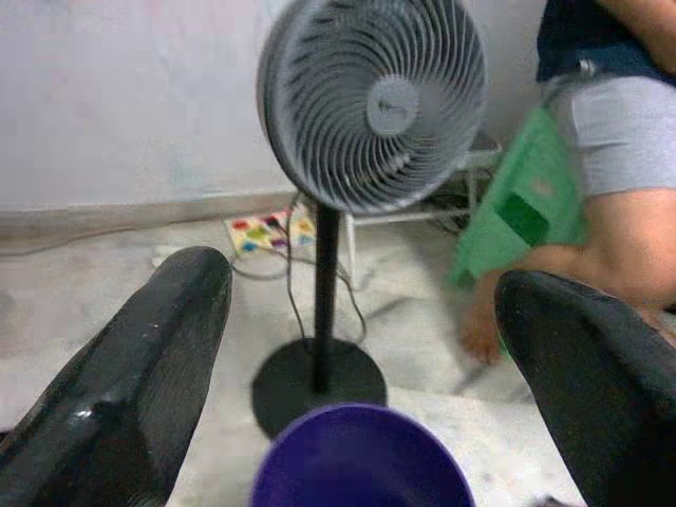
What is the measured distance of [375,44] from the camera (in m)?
0.433

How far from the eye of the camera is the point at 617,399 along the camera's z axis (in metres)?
0.064

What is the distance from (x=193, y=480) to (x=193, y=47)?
986 millimetres

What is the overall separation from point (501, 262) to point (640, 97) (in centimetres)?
47.9

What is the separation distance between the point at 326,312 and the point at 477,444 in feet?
1.405

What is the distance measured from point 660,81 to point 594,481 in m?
0.801

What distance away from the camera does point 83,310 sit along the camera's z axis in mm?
1014

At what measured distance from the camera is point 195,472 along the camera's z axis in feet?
2.564

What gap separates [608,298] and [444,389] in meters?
0.947

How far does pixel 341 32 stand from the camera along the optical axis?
414 mm

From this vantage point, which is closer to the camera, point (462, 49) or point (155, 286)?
point (155, 286)

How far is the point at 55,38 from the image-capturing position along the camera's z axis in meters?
0.968

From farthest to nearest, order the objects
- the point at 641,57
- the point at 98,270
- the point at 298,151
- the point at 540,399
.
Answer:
the point at 98,270 > the point at 641,57 > the point at 298,151 > the point at 540,399

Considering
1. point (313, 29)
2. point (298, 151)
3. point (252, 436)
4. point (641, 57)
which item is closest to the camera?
point (313, 29)

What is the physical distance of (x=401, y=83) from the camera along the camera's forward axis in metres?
0.454

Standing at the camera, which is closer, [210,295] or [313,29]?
[210,295]

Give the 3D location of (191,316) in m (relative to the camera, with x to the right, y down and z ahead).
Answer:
(-0.026, 0.011, 0.074)

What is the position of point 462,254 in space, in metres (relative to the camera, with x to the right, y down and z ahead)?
(0.325, 0.002, 1.157)

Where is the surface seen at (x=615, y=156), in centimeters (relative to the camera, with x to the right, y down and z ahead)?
(42.6, -15.0, 66.3)

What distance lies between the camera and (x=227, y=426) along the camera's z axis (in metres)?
0.848

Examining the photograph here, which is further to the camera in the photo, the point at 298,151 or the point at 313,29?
the point at 298,151

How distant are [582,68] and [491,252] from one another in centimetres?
47.4

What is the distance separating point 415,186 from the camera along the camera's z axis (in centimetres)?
52.0
